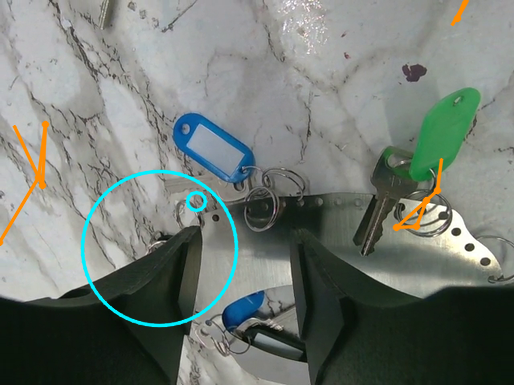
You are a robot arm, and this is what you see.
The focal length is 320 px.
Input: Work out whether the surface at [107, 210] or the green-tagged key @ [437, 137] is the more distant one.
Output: surface at [107, 210]
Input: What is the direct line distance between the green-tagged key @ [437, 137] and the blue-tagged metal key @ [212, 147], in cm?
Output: 10.5
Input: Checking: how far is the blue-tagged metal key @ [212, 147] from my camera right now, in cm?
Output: 16.8
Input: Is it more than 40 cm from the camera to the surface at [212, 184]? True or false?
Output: False
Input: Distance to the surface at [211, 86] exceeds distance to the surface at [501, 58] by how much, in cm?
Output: 3.6
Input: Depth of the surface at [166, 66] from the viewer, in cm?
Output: 16.7
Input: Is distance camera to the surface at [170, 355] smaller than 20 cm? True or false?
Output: True
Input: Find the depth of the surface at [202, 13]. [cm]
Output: 15.5
